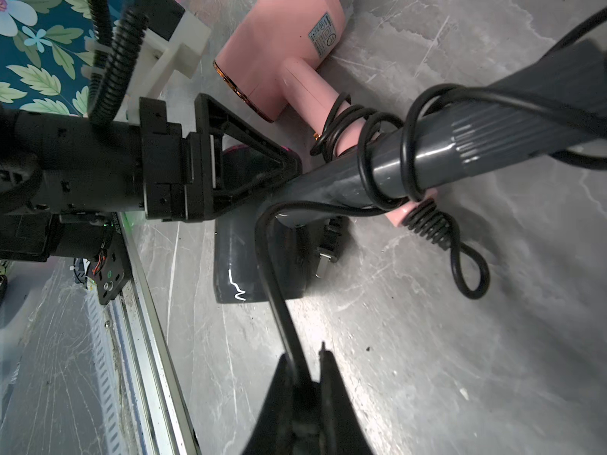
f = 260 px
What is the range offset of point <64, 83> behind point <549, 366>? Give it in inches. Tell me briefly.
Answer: Around 14.4 inches deeper.
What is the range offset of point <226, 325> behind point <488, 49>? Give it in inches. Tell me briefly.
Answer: Around 3.0 inches deeper.
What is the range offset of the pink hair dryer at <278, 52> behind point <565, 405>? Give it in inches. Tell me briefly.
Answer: Around 3.0 inches deeper.
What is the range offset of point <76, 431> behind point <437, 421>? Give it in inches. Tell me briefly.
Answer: Around 7.7 inches deeper.
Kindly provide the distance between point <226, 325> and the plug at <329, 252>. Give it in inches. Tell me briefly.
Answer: That's roughly 5.6 inches.
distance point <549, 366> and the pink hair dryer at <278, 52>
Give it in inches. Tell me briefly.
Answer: They're about 10.7 inches apart.
